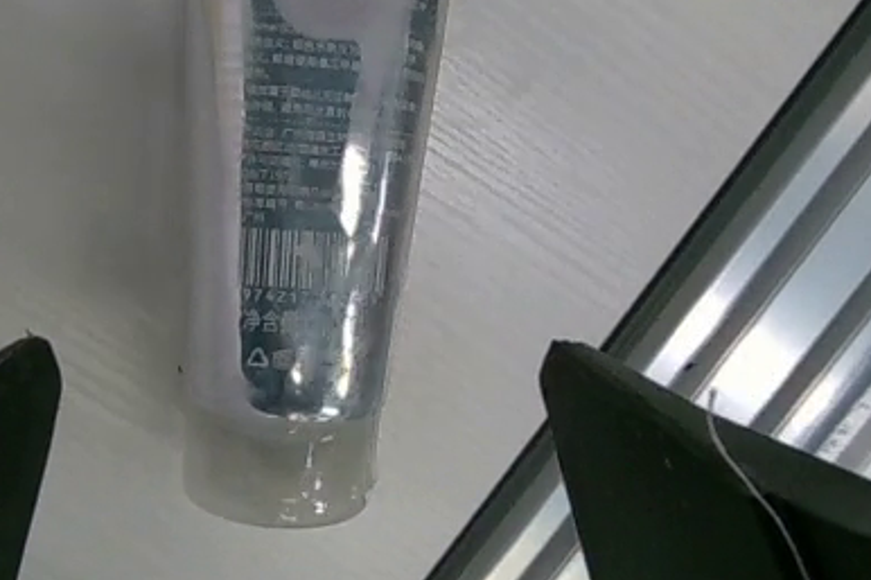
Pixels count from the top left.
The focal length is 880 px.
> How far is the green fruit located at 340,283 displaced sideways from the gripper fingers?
I don't see a green fruit.
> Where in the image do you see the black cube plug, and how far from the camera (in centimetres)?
I can't see the black cube plug here.
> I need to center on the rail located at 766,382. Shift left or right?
right
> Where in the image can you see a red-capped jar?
I can't see the red-capped jar here.
